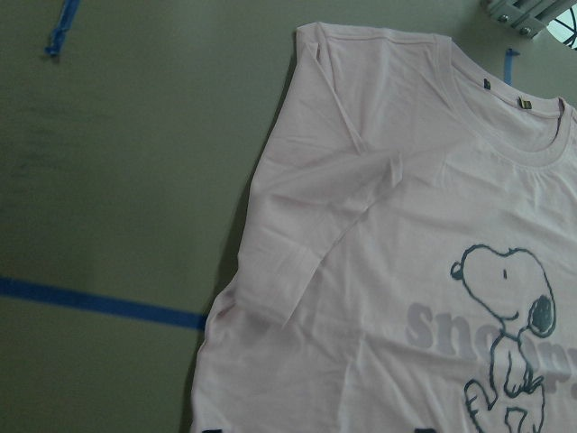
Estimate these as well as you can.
(1) between pixel (358, 411) and pixel (42, 303) which is further from camera
Solution: pixel (358, 411)
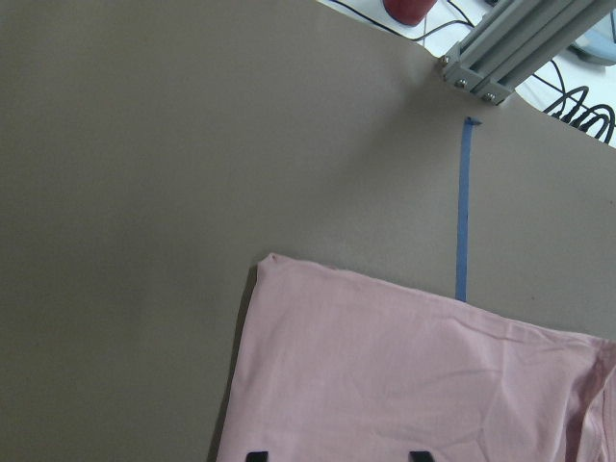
(2) between pixel (570, 238) and pixel (253, 250) which is further from camera
Solution: pixel (570, 238)
